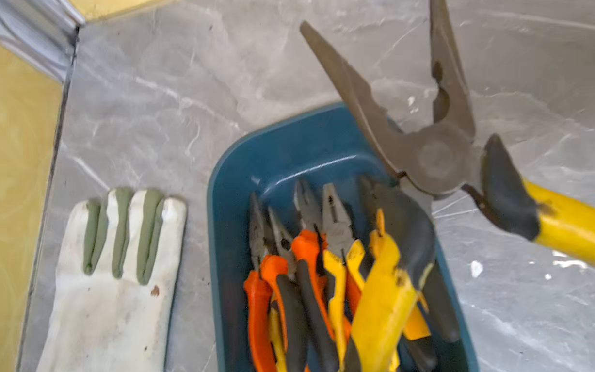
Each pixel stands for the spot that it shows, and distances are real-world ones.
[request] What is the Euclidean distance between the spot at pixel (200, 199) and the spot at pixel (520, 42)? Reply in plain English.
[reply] Best guess: 14.2 inches.
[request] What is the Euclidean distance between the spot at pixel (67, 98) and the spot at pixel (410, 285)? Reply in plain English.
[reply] Best guess: 22.0 inches.
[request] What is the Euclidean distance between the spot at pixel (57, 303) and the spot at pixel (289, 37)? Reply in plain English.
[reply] Best guess: 14.3 inches.
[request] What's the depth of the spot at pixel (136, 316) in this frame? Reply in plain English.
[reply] It's 12.9 inches away.
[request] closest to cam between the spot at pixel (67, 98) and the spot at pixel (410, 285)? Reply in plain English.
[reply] The spot at pixel (410, 285), I think.
